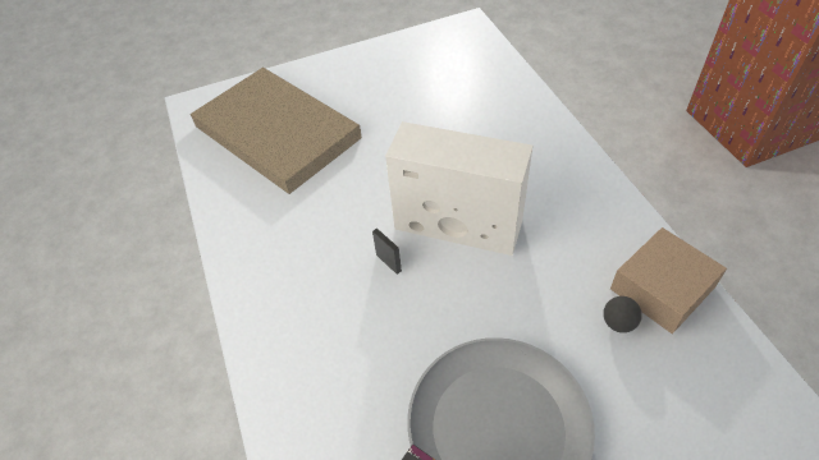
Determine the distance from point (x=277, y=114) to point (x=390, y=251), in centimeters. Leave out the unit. 34.1
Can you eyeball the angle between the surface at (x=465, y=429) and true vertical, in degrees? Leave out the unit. 90
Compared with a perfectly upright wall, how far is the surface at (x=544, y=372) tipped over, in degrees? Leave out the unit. 55
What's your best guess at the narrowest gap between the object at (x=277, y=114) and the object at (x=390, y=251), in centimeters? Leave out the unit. 17.4
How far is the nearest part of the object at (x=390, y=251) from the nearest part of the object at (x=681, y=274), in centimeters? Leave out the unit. 26.2
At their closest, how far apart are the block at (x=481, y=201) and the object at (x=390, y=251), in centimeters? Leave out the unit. 4.2
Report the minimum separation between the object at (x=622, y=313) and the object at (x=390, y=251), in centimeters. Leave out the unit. 25.3
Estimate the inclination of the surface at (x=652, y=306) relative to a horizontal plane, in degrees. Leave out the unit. 90
